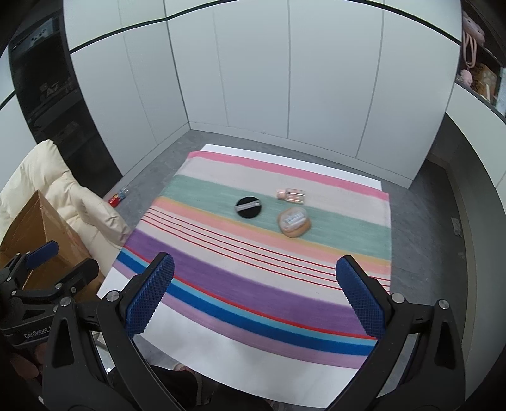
**Judging by the image, how wide do you think the black round compact near 248,207 is?**
2.2 inches.

**For my depth test, please say which of the black round compact near 248,207 and the striped cloth near 264,289 is the farther object.**
The black round compact.

**What's the spatial distance between the striped cloth near 264,289 and the black round compact near 248,207?**
6.8 inches.

